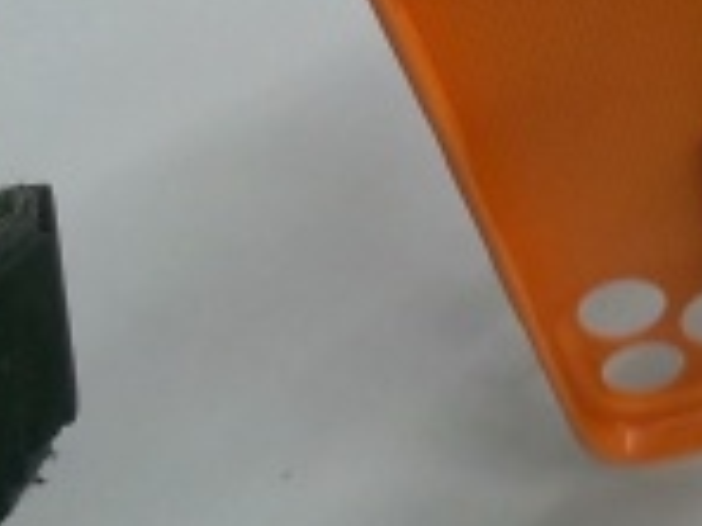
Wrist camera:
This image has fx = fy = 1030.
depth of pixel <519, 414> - 23.5 cm
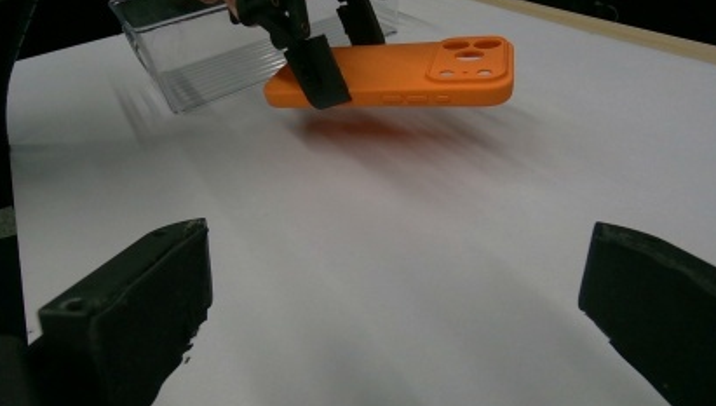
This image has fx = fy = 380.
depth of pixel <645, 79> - 30.5 cm
